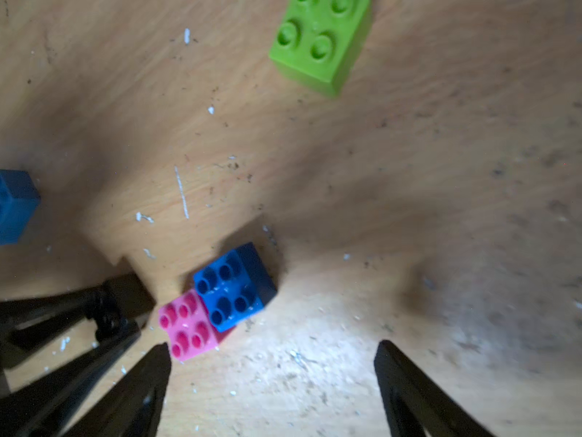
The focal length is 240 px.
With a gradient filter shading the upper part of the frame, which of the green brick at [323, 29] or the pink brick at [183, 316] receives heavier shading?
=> the green brick
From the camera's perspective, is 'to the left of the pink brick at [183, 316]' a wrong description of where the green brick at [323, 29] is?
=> yes
